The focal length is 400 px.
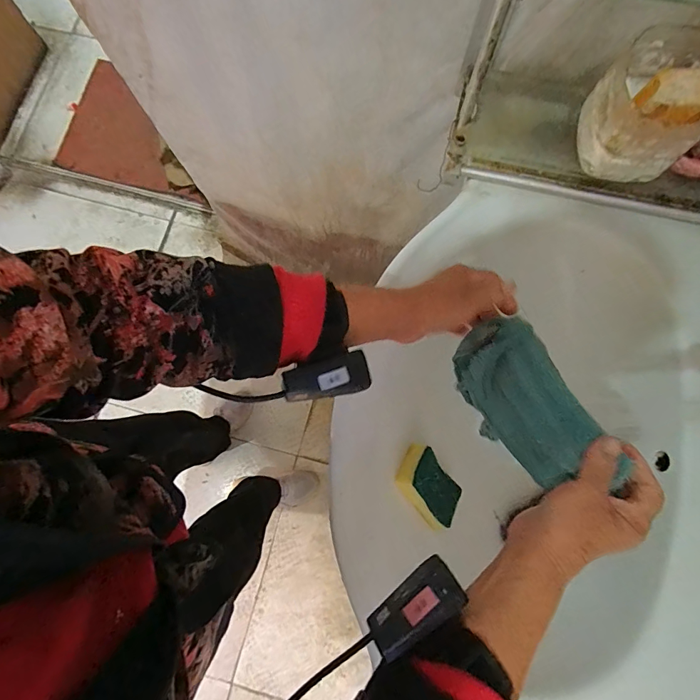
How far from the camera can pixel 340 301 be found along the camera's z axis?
32.0 centimetres

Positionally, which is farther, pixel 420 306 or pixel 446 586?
pixel 420 306

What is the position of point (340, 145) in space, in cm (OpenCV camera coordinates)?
(-1.6, -34.4, 66.9)

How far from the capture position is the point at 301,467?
1.164 meters

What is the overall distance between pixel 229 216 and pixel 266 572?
0.990m

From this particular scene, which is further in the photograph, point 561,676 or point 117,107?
point 117,107

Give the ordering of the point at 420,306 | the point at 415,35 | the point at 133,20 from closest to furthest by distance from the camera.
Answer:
the point at 420,306
the point at 415,35
the point at 133,20

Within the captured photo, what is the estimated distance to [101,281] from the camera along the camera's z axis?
23.2cm

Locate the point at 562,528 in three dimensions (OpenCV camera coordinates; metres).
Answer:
(0.153, 0.129, 0.288)

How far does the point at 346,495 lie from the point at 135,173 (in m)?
1.390

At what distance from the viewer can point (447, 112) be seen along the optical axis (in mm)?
578

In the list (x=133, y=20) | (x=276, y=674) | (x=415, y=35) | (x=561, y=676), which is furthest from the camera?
(x=276, y=674)

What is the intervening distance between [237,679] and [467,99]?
1376 mm

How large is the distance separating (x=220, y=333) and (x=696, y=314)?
1.717 ft

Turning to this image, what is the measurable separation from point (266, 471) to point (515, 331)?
37.70 inches

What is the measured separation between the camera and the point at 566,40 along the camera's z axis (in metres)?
0.437

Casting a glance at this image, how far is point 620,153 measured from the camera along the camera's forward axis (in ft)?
1.295

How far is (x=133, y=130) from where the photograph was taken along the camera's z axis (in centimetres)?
138.5

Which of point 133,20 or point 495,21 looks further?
point 133,20

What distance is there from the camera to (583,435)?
1.116 feet

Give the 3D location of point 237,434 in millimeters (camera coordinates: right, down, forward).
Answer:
(-335, 251, 1185)

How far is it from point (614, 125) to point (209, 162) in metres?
0.723

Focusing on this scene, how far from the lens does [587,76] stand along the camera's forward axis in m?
0.460
